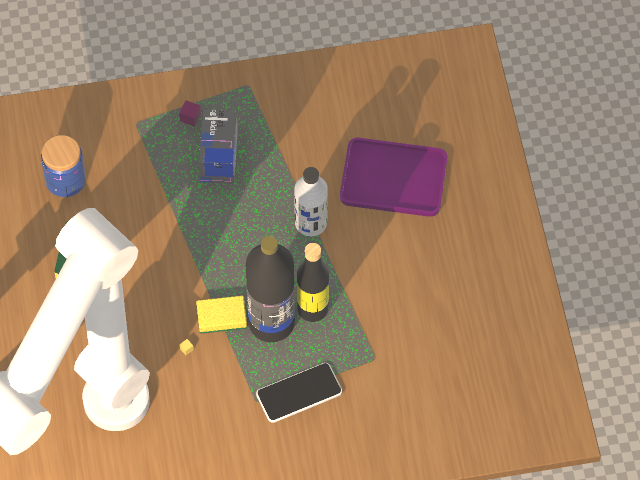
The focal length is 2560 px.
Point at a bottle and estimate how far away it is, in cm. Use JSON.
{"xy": [270, 291], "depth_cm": 465.7}
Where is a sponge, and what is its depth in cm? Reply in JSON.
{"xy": [221, 314], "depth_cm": 483.7}
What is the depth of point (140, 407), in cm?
473.8
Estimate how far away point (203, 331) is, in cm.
484.0
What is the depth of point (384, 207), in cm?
496.8
